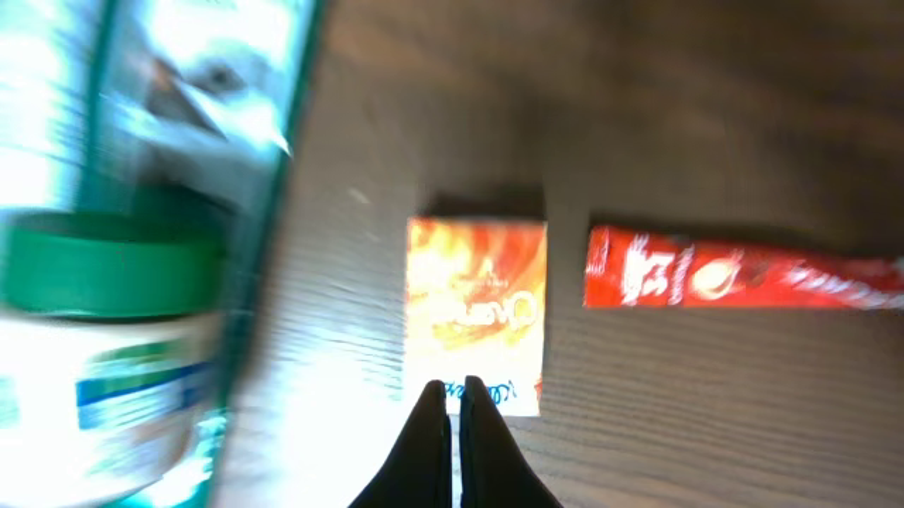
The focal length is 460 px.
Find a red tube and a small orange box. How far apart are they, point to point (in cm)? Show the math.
Red tube: at (736, 275), depth ~ 18.1 cm
Small orange box: at (478, 305), depth ~ 17.1 cm
Difference across the image ~ 10.4 cm
Depth difference = 18.1 - 17.1 = 1.0 cm
Total distance = sqrt(difference across the image**2 + depth difference**2) = sqrt(10.4**2 + 1.0**2) = 10.4 cm
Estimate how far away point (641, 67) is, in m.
0.187
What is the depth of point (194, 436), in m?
0.165
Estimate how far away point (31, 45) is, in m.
0.176
